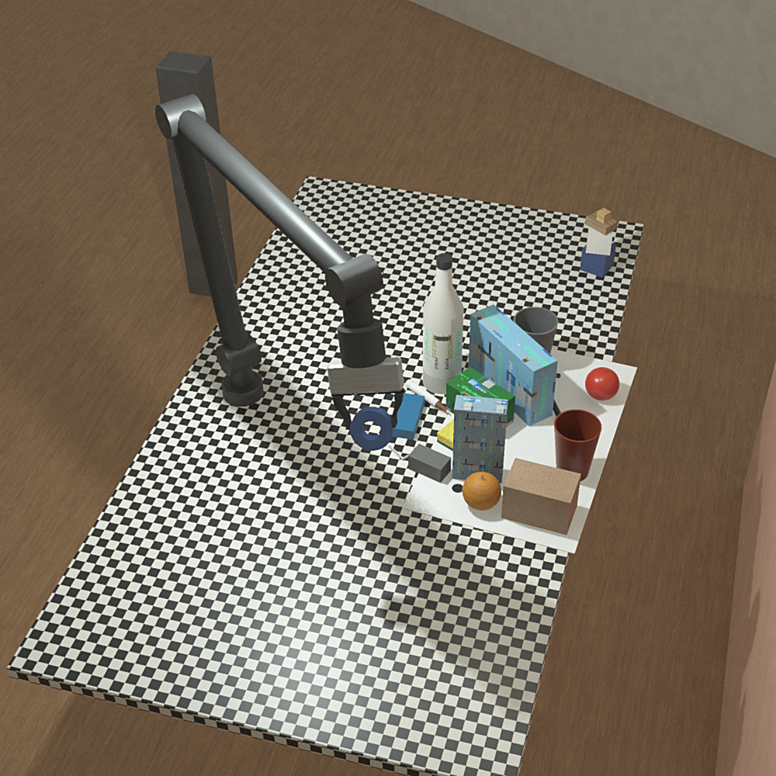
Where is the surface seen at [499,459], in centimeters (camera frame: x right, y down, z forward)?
(19.8, 12.6, 220.4)

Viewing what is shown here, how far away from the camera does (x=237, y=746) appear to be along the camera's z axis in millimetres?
2743

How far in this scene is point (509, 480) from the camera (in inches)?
84.14

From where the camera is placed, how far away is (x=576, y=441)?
2160mm

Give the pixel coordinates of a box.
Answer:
[513, 362]

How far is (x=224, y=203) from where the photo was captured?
377.9cm

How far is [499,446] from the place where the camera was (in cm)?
218.3

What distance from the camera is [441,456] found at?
7.385 ft

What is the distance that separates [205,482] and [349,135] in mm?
2681

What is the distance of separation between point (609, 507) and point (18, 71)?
10.615 ft

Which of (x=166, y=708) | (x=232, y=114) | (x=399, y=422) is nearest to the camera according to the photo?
(x=166, y=708)

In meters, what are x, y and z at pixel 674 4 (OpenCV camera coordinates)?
(1.047, -1.401, 4.523)

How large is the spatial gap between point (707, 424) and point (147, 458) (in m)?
1.788

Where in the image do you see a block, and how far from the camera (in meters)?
(429, 462), 2.240 meters

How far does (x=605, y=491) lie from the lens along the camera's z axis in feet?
10.821

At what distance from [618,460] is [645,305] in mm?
705

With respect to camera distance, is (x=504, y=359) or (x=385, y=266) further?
(x=385, y=266)

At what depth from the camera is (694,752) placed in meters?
2.714

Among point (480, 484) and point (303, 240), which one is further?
point (480, 484)
